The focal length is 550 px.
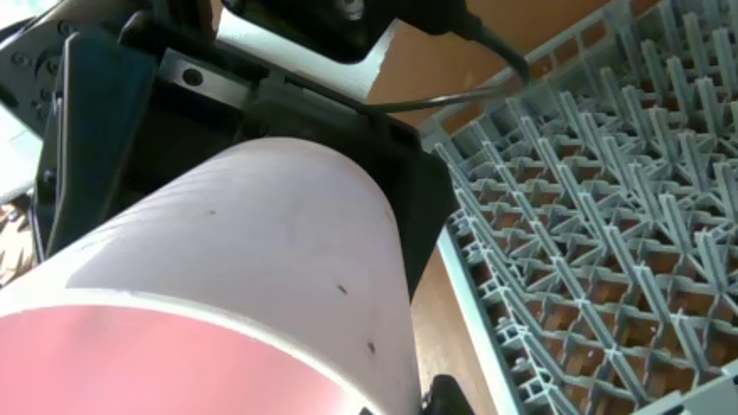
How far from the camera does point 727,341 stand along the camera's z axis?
1.397ft

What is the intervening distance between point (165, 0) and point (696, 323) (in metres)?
0.460

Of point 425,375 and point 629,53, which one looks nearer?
point 425,375

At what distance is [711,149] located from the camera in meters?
0.547

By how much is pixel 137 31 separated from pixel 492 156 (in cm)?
59.0

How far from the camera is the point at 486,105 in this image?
0.730 meters

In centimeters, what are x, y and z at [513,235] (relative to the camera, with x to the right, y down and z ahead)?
(16.7, 3.2, 61.8)

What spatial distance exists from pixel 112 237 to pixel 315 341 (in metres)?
0.032

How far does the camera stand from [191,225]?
0.081 m

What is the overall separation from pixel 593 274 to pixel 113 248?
0.529 metres

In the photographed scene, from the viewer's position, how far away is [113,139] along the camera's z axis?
13.6cm

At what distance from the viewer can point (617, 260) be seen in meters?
0.539

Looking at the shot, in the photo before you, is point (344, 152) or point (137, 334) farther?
point (344, 152)

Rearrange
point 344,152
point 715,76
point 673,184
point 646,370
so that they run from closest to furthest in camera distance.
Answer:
point 344,152, point 646,370, point 673,184, point 715,76

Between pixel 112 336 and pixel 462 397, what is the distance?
0.225ft

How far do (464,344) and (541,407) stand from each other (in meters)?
0.120

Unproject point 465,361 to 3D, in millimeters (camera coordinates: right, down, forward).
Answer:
(103, 162, 570)

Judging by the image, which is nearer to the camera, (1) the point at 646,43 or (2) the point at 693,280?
(2) the point at 693,280

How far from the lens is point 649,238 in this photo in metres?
0.524

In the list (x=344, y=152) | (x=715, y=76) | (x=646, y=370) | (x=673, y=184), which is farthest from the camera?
(x=715, y=76)

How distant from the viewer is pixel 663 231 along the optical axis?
20.30 inches

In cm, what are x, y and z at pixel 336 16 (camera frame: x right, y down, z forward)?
(-0.9, -5.5, 15.7)

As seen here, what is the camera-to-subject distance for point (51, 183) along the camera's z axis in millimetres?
153
